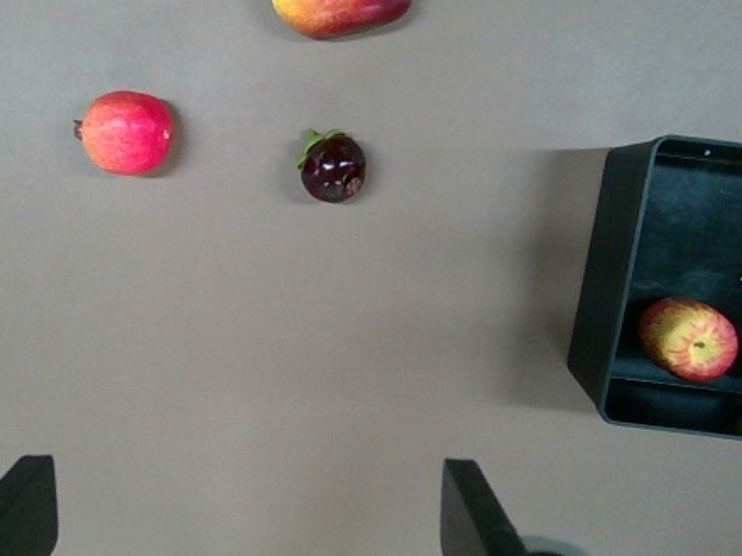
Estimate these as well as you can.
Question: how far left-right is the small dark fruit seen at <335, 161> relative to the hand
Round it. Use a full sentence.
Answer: Measured left/right from the fingertips, the small dark fruit seen at <335, 161> sits 2 inches right.

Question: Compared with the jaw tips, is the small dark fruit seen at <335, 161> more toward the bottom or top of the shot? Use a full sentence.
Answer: The small dark fruit seen at <335, 161> is closer to the top edge than the jaw tips.

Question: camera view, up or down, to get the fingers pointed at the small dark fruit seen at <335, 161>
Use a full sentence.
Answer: Aiming the end effector at the small dark fruit seen at <335, 161> requires, in the camera image, a move up.

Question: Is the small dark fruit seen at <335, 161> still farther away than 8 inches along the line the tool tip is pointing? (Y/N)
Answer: Y

